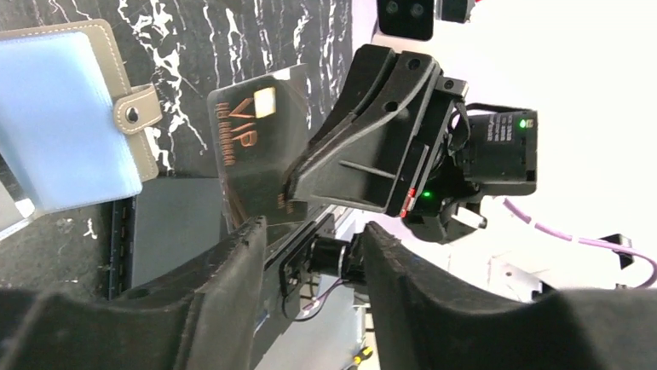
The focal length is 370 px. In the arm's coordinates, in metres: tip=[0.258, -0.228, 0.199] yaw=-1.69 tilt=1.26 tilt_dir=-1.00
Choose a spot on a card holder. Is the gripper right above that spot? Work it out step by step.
Card holder: pixel (65, 116)
Going straight down, the gripper lands at: (51, 189)
Error right in the picture ≈ 0.003 m
Error up in the picture ≈ 0.042 m
Picture right, in the arm's axes = (cos(yaw), sin(yaw)) = (cos(-1.69), sin(-1.69)) = (-0.119, -0.993)
Picture up, in the arm's axes = (-sin(yaw), cos(yaw)) = (0.993, -0.119)
Move = error right · picture right + error up · picture up = 0.003 · (-0.119, -0.993) + 0.042 · (0.993, -0.119) = (0.041, -0.008) m
New position = tip + move = (0.258, -0.228) + (0.041, -0.008) = (0.299, -0.236) m
Length of the move = √(0.041² + (-0.008)²) = 0.042 m
Lined up (within 0.02 m)? 0.042 ≥ 0.02, so no
